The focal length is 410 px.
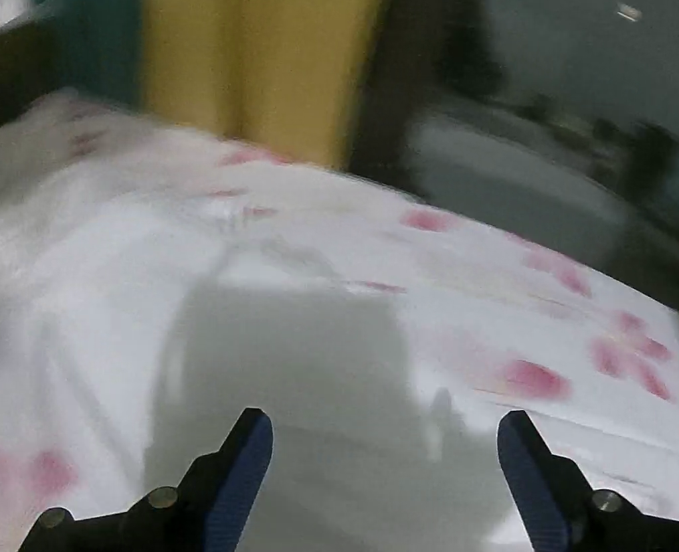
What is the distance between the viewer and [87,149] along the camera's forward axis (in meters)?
0.39

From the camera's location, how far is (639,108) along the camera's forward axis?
1.558 ft

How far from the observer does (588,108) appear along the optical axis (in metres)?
0.49

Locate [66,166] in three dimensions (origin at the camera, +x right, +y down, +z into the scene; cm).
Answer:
(-28.5, -11.8, 34.9)

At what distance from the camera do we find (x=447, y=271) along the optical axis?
1.078ft

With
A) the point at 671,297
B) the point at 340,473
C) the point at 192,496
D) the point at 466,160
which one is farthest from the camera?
the point at 671,297

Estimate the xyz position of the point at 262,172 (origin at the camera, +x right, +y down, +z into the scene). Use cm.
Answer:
(-8.0, -10.7, 41.3)

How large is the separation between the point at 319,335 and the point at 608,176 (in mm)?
589

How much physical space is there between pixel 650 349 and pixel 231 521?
1.279 ft

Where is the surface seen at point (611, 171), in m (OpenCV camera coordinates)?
(0.436, -0.183, 0.553)

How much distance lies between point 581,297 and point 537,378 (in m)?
0.15

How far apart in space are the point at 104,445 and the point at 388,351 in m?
0.16

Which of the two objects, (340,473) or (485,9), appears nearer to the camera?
(340,473)

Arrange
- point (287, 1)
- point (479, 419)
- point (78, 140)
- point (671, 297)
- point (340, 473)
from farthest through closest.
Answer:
1. point (671, 297)
2. point (78, 140)
3. point (287, 1)
4. point (479, 419)
5. point (340, 473)

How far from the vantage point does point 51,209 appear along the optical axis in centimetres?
28.3

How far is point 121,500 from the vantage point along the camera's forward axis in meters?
0.14

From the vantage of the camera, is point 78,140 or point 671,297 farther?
point 671,297

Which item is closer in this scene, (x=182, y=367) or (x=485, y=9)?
(x=182, y=367)

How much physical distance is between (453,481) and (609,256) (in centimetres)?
64.3

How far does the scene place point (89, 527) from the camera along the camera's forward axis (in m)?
0.06

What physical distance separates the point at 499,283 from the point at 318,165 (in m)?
0.23

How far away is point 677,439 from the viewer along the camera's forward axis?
215 millimetres

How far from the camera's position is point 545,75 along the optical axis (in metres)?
0.46
